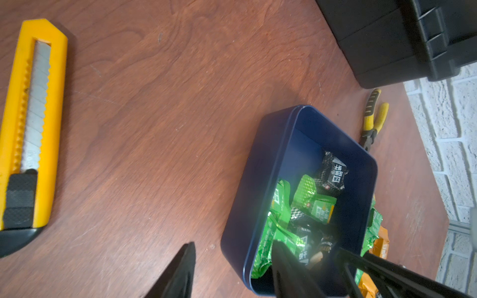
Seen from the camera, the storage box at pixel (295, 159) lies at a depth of 24.6 cm.
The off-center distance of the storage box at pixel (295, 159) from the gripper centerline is 8.9 cm to the right.
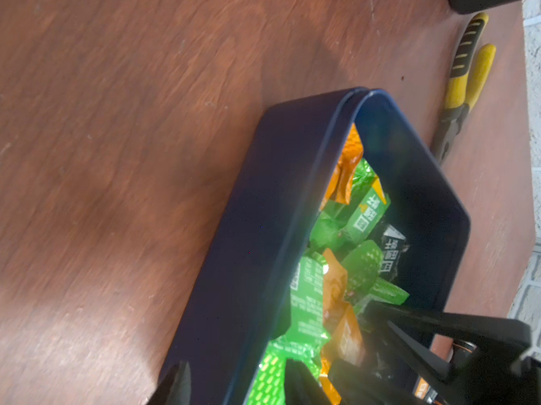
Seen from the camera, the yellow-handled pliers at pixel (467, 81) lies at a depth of 28.6 cm.
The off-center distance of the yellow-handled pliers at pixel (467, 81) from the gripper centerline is 24.0 cm to the right.
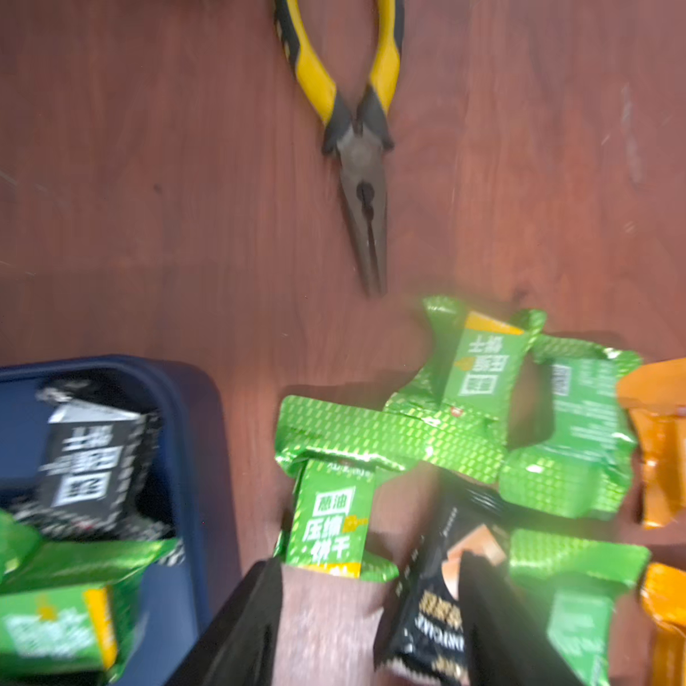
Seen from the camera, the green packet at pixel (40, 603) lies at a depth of 14.0 cm.
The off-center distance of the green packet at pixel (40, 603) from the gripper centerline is 12.2 cm to the left.
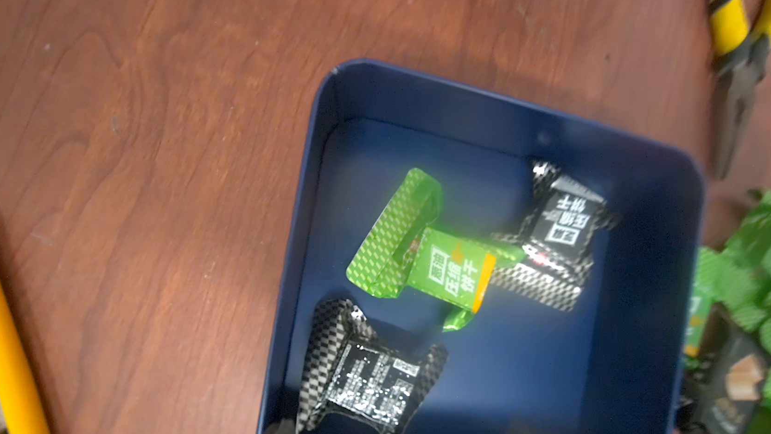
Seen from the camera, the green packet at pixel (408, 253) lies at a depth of 17.3 cm.
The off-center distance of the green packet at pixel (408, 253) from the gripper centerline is 0.2 cm to the right.
